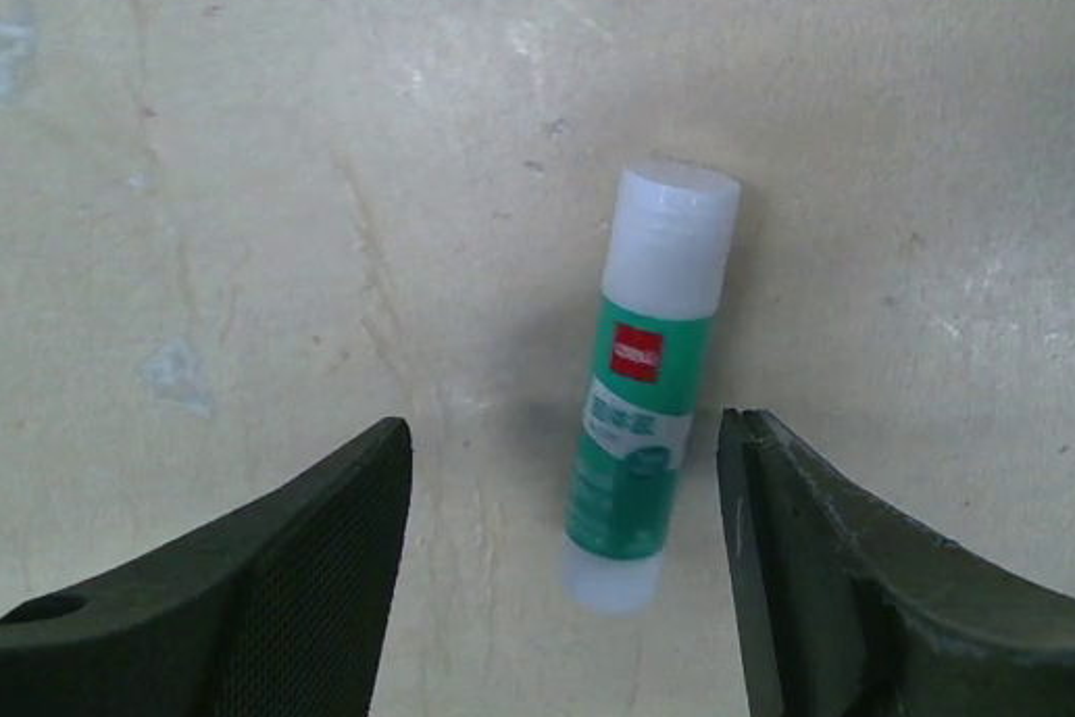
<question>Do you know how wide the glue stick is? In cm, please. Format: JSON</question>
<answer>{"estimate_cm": 1.8}</answer>
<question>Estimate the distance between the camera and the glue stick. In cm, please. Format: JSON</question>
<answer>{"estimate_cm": 14.3}</answer>
